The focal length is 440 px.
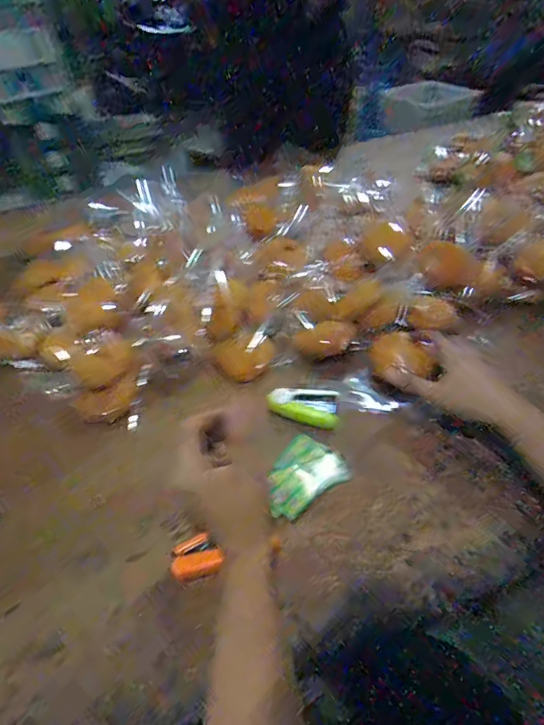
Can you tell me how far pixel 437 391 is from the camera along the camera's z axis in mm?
510

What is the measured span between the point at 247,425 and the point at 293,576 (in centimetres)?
20.2

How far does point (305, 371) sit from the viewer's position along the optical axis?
0.603 metres

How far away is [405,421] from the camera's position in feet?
1.747

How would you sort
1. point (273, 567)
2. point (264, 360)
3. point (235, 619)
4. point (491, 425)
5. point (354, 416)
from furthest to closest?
point (264, 360), point (354, 416), point (491, 425), point (273, 567), point (235, 619)

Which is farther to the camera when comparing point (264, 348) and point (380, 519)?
point (264, 348)

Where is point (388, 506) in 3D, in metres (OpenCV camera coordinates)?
(0.122, 0.151, 0.462)

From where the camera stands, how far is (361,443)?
539 millimetres

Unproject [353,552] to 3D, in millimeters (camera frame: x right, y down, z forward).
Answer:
(79, 184, 427)

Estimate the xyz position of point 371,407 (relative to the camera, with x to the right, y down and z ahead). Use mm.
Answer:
(126, 56, 556)

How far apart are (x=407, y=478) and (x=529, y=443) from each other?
12.6 centimetres

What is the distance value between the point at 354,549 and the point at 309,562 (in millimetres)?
46

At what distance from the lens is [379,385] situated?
559mm

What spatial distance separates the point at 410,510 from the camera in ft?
1.477

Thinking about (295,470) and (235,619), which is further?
(295,470)

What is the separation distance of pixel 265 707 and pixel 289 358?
386mm

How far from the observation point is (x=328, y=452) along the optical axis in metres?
0.529

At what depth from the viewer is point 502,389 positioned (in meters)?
0.457

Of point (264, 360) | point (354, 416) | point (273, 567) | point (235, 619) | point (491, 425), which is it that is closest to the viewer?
point (235, 619)

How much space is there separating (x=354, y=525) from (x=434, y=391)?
17.9cm

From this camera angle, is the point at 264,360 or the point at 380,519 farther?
the point at 264,360

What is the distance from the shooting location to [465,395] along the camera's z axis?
0.488 metres

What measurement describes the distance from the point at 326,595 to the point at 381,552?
67 mm
